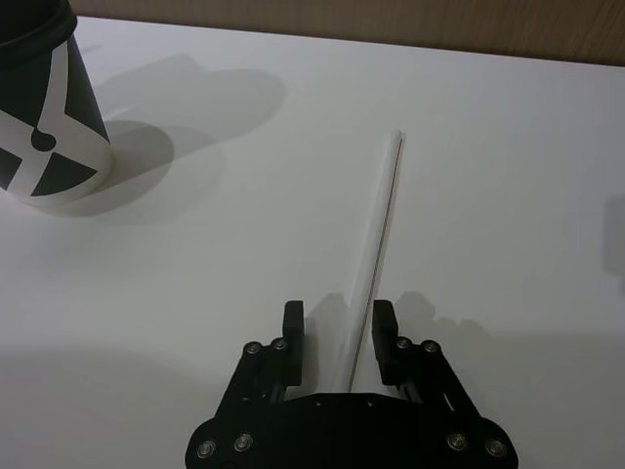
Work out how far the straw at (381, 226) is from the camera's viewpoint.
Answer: 22.8 cm
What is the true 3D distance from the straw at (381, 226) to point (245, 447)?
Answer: 15.3 cm
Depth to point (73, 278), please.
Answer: 20.7 cm
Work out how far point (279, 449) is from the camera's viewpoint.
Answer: 9.8 cm
